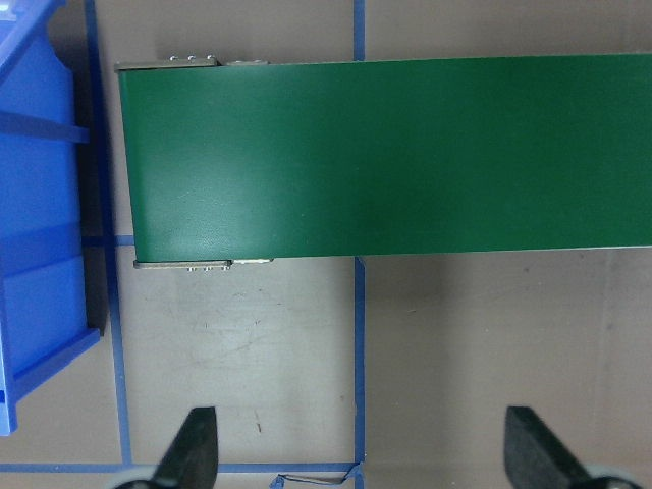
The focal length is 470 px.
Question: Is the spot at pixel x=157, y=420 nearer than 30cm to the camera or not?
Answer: No

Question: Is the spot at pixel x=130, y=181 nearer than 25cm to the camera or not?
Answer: No

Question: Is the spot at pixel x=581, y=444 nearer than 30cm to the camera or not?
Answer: No

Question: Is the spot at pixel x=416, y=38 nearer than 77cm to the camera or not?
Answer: Yes

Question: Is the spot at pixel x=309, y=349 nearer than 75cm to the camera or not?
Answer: Yes

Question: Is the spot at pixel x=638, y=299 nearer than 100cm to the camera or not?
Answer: Yes

